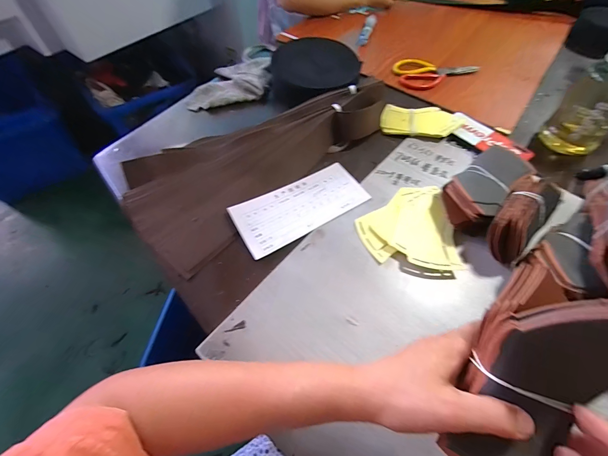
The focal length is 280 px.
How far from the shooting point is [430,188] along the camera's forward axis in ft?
1.526

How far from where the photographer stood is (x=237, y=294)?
14.76 inches

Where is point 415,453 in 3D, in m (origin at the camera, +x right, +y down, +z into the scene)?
(0.113, 0.229, 0.288)

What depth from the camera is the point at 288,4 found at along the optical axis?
81.4cm

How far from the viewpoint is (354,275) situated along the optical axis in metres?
0.388

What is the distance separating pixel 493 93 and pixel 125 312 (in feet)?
4.808

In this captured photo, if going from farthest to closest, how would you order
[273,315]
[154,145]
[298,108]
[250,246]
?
[154,145] > [298,108] > [250,246] > [273,315]

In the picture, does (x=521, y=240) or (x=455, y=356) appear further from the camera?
(x=521, y=240)

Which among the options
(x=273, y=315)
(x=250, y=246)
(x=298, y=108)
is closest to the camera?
(x=273, y=315)

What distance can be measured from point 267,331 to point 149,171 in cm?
33.4

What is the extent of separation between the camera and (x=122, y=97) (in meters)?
1.416

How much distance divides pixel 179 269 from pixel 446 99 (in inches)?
24.95

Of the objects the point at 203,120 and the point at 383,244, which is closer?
the point at 383,244

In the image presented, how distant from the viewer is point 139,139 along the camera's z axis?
55.7 cm

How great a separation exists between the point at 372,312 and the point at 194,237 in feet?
0.887

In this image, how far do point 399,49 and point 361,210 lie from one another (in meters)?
0.548

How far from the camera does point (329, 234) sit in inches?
16.50

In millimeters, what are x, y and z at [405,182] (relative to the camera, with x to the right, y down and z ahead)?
(173, -78, 483)

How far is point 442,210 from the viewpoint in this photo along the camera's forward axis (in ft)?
1.434

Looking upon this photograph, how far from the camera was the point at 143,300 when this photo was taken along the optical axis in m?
1.207

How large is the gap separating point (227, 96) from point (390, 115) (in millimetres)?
338

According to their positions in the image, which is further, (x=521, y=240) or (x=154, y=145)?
(x=154, y=145)

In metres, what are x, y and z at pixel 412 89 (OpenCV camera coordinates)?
(0.244, -0.312, 0.638)
